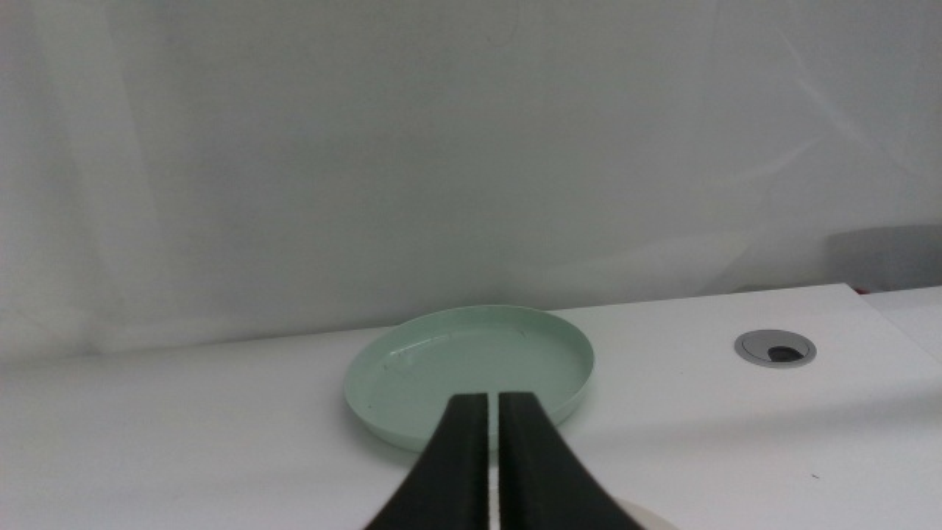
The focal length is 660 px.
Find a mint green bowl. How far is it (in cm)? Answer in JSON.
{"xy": [482, 348], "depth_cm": 54.7}
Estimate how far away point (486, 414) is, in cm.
10.8
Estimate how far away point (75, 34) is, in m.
0.512
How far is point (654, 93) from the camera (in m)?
0.563
